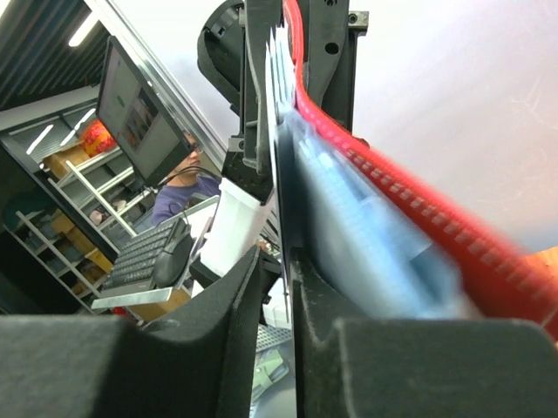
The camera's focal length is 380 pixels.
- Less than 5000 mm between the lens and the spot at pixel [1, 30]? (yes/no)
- yes
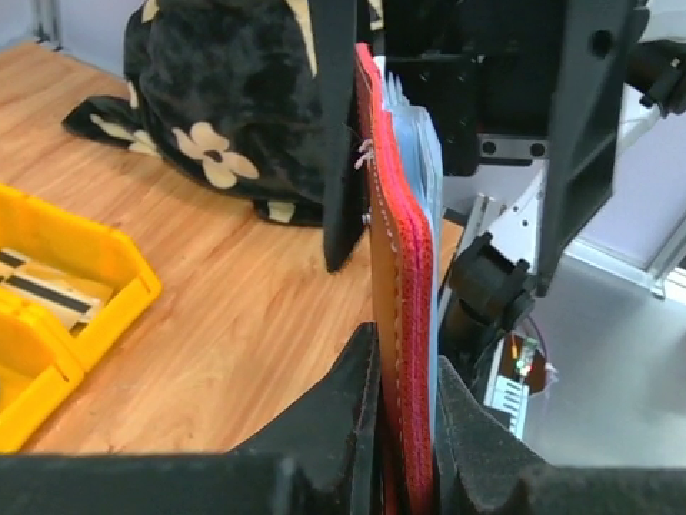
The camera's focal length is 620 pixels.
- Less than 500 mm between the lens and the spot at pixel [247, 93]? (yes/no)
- no
